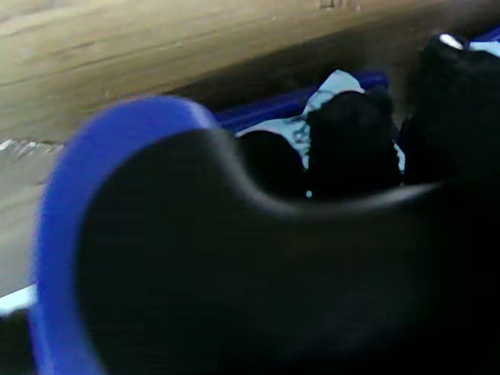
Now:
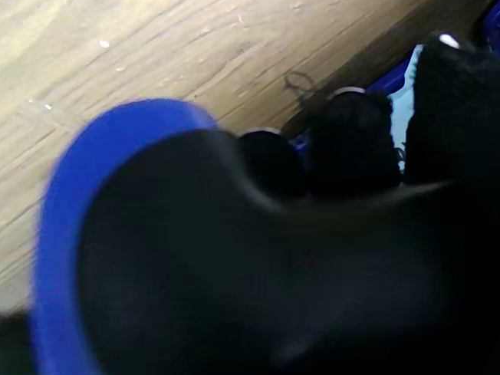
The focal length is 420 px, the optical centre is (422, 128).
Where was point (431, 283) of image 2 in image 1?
on the gripper
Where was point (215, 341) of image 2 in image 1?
on the gripper
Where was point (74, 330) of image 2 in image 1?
on the gripper
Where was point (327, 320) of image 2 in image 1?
on the gripper
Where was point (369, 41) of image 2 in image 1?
[273, 49]
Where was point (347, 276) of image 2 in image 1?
on the gripper
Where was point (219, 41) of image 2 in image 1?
out of view
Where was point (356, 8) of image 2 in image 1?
[261, 6]
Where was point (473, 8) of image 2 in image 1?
[420, 49]
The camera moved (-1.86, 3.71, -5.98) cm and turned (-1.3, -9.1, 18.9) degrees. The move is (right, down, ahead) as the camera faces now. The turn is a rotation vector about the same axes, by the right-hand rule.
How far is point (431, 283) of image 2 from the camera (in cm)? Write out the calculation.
Same point in image 1: it moves with the camera, so can't triangulate
Estimated depth: about 6.9 cm
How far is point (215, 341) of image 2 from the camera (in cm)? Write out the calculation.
Same point in image 1: it moves with the camera, so can't triangulate
Estimated depth: about 5.8 cm
